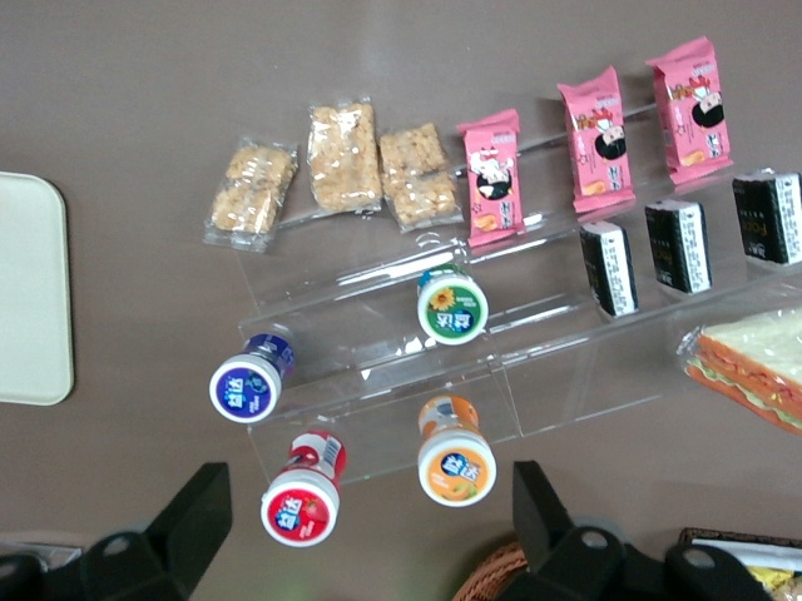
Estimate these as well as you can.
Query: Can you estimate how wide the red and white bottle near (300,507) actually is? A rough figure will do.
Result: I'd put it at 5 centimeters.
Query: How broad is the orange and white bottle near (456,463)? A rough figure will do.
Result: 5 centimeters, roughly.
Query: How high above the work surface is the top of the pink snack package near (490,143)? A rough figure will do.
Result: Its top is 7 centimeters up.
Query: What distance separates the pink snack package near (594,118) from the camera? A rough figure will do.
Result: Roughly 45 centimeters from the viewpoint.
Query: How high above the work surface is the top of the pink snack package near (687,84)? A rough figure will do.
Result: Its top is 7 centimeters up.
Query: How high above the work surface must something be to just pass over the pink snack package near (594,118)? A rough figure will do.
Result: It reaches 7 centimeters.
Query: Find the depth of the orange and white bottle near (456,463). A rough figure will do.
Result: It's about 34 centimeters away.
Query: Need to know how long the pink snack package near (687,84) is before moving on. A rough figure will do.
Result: Estimated 12 centimeters.
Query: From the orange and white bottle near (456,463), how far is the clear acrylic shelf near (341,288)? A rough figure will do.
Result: Looks like 27 centimeters.
